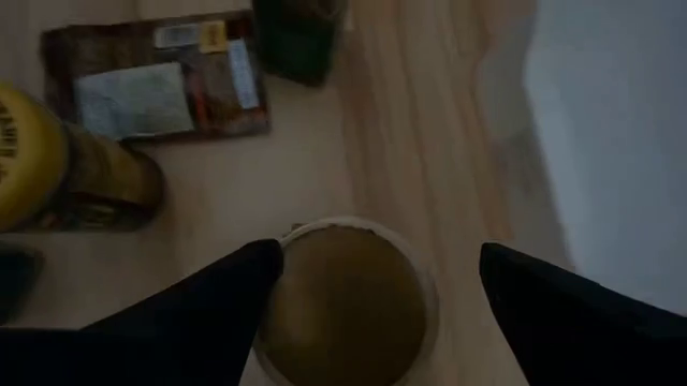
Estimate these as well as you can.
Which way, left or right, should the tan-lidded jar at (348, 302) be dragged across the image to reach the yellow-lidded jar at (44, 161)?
Left
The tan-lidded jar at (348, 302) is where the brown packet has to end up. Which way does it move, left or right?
Right
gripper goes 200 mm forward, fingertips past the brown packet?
Yes
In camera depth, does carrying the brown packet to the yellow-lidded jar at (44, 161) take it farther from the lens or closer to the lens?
Closer
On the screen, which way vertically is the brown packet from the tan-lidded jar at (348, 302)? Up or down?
Up
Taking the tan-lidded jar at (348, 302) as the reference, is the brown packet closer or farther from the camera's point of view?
Farther
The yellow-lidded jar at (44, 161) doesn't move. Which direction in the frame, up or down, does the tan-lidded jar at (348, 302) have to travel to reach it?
Up
